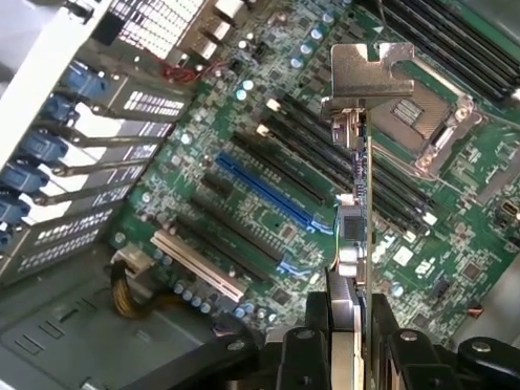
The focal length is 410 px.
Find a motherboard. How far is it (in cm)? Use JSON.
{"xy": [240, 188], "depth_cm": 33.3}
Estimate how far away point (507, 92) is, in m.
0.31
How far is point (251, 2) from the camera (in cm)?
29.2
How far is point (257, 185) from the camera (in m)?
0.32
